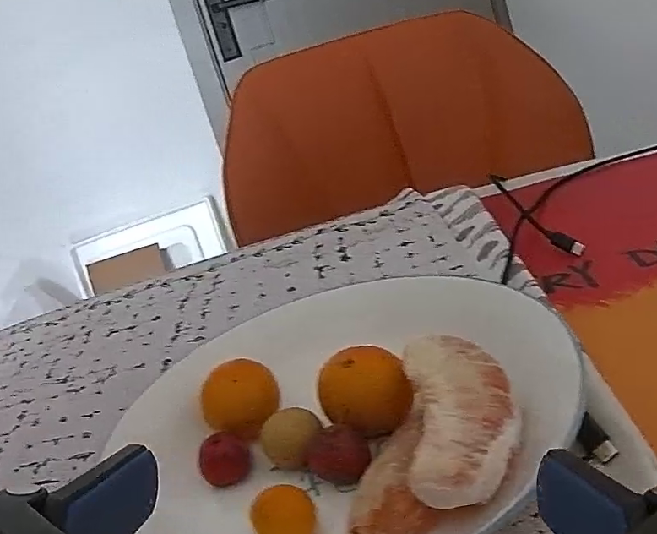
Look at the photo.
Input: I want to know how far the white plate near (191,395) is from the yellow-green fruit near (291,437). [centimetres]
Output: around 7.5 centimetres
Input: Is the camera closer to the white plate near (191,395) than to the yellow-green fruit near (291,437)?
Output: no
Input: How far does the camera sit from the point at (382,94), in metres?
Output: around 0.843 metres
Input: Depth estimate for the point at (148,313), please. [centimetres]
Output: around 50.4 centimetres
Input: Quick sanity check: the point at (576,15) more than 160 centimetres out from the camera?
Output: no
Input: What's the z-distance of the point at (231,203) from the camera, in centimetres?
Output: around 75.3 centimetres
